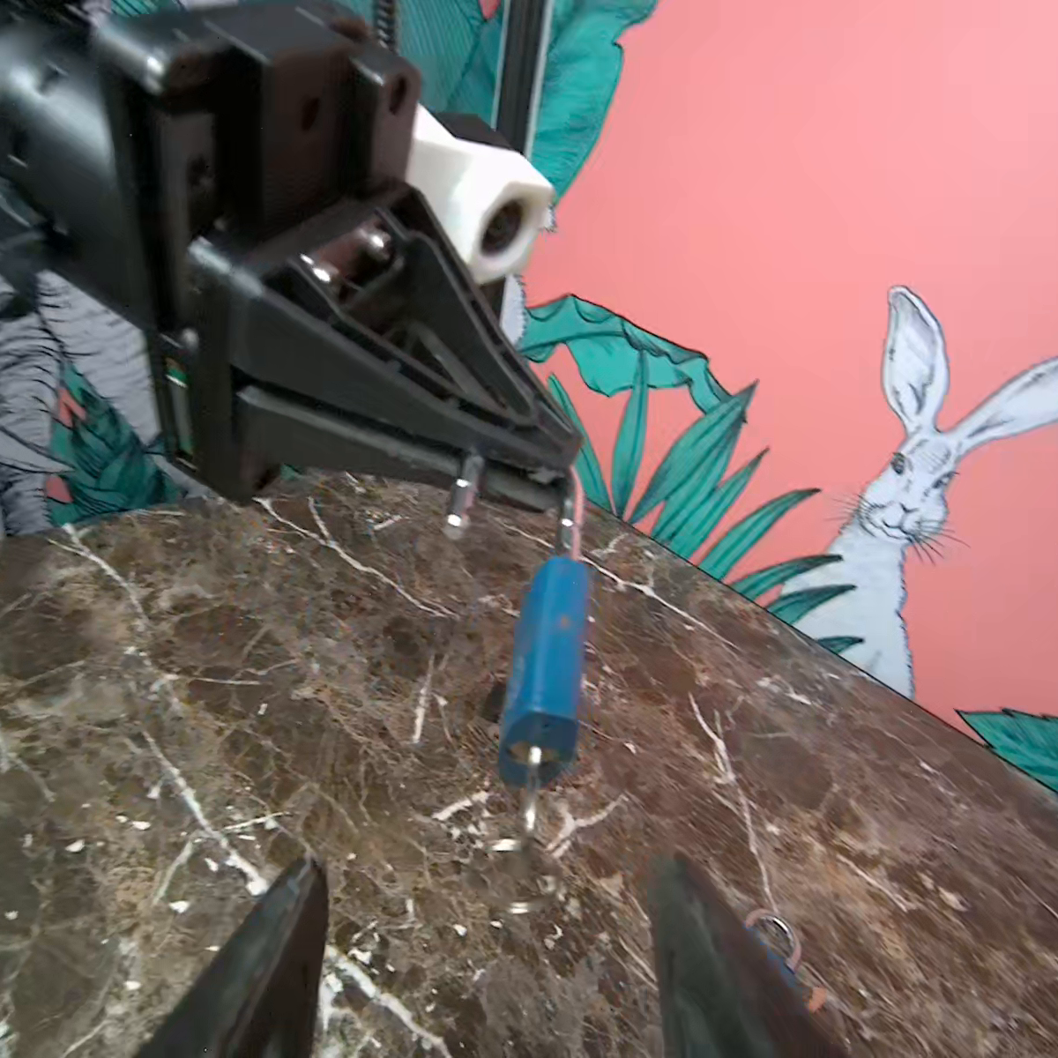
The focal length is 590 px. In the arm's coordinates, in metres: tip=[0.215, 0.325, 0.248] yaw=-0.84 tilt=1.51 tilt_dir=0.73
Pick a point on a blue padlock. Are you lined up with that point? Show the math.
Blue padlock: at (549, 659)
Going straight down, the gripper lands: below the image
Offset right in the image ≈ 0.012 m
Offset up in the image ≈ 0.035 m
Image right, in the arm's axes = (cos(yaw), sin(yaw)) = (cos(-0.84), sin(-0.84)) = (0.667, -0.745)
Image up, in the arm's axes = (-sin(yaw), cos(yaw)) = (0.745, 0.667)
Move = offset right · image right + offset up · image up = 0.012 · (0.667, -0.745) + 0.035 · (0.745, 0.667) = (0.034, 0.014) m
New position = tip + move = (0.215, 0.325) + (0.034, 0.014) = (0.249, 0.339) m
Distance to move = √(0.034² + 0.014²) = 0.037 m
Lined up (within 0.02 m)? 0.037 ≥ 0.02, so no
